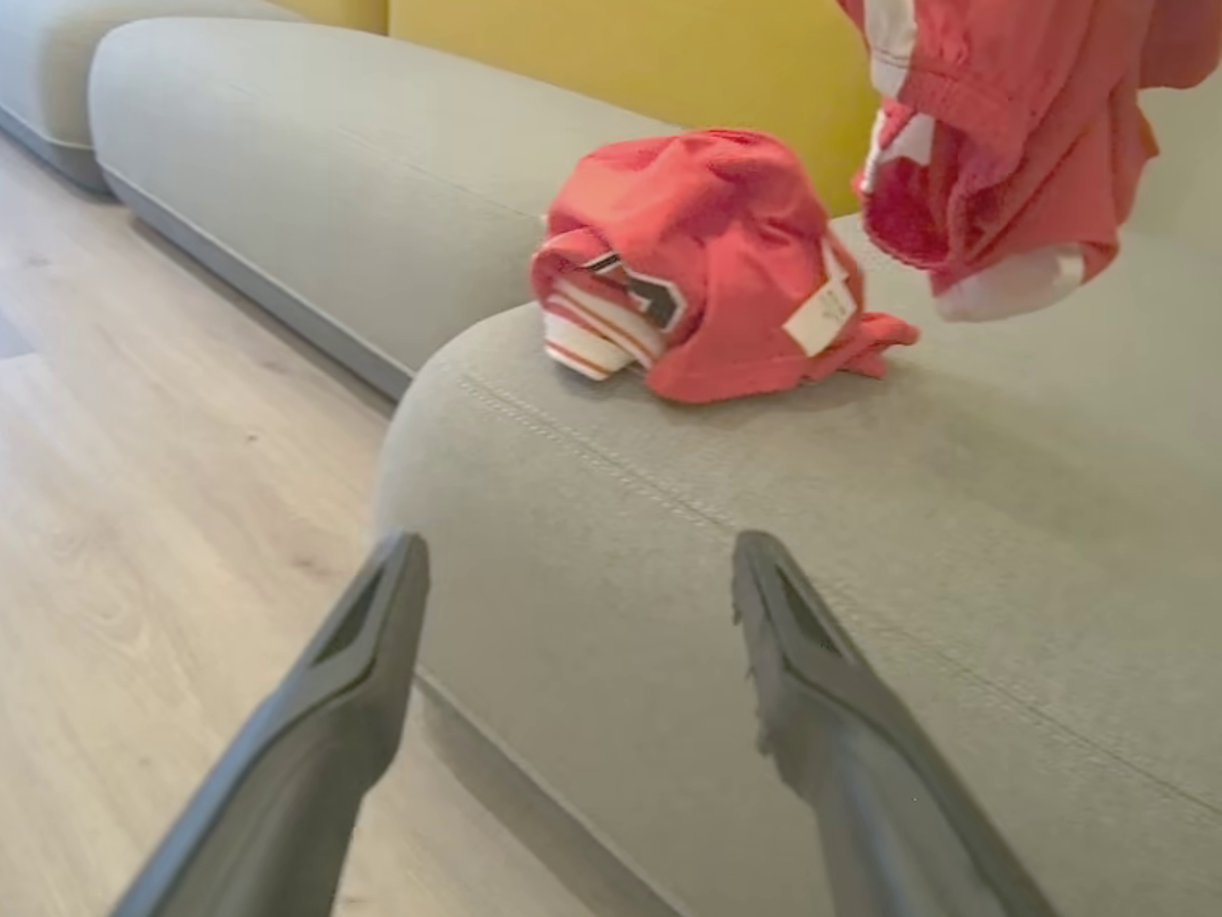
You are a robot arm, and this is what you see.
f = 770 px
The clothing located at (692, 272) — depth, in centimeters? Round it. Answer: 37cm.
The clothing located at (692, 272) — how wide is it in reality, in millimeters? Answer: 164mm.
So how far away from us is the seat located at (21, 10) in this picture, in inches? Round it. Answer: 56in.
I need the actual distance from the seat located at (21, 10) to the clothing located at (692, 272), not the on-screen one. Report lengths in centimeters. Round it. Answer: 173cm.
